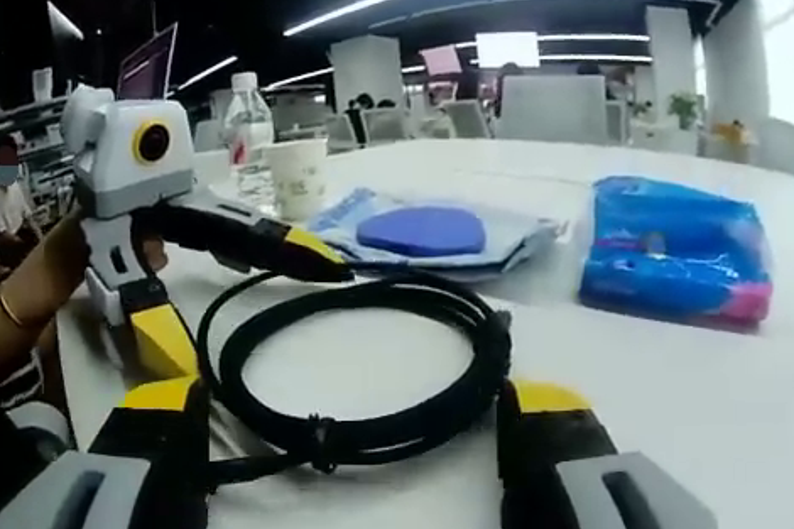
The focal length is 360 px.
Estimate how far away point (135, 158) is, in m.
0.180
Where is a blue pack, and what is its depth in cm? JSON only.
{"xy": [649, 250], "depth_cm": 15.7}
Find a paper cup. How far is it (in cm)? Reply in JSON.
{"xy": [298, 163], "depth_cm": 36.2}
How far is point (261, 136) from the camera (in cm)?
41.4
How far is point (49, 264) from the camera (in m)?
0.209
